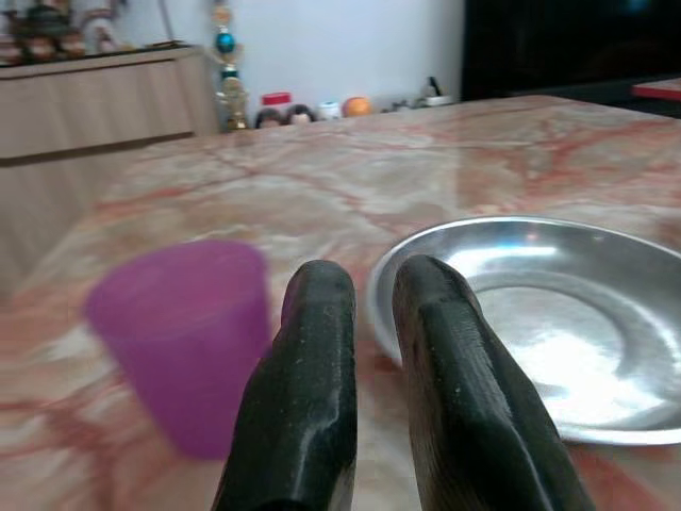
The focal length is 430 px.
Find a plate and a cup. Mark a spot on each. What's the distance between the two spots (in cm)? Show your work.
Plate: pixel (580, 298), depth: about 27.0 cm
Cup: pixel (183, 372), depth: about 16.0 cm
Difference in the image plane: about 20.8 cm
Depth difference = 27.0 - 16.0 = 11.0 cm
Distance = sqrt(difference in the image plane^2 + depth difference^2) = sqrt(20.8^2 + 11.0^2) = 23.5 cm
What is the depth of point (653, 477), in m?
0.17
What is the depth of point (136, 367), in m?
0.16
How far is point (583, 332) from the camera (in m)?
0.24
